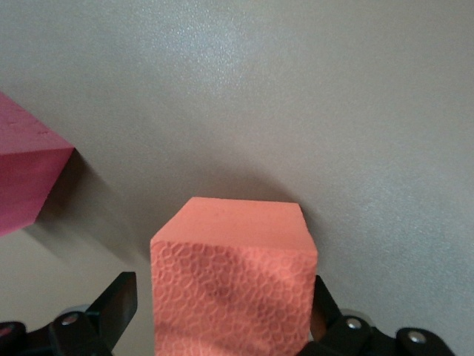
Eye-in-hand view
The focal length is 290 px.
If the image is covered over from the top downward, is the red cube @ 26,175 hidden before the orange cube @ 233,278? yes
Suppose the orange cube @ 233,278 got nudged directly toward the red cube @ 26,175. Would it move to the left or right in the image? left
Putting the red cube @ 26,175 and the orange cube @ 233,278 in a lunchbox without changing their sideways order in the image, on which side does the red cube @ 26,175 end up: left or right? left
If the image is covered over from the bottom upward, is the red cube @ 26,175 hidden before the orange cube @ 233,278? no
